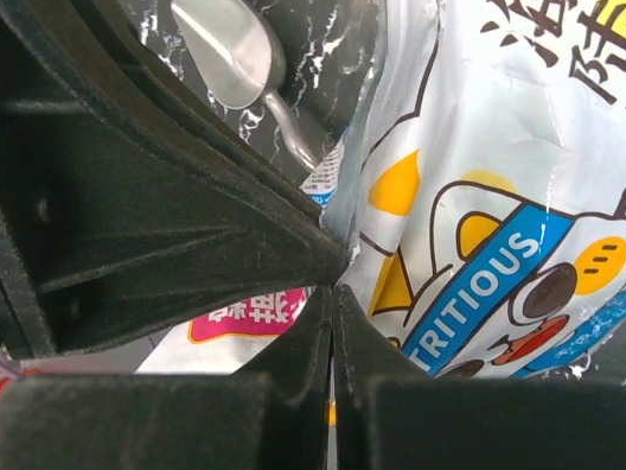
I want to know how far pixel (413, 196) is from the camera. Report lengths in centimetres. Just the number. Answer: 13.9
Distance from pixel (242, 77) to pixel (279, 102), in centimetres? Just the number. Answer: 4.6
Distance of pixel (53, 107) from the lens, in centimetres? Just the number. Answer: 8.4
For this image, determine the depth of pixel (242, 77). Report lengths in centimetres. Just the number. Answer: 41.4
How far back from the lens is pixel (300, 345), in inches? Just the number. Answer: 3.7
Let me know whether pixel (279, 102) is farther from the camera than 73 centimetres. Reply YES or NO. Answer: NO
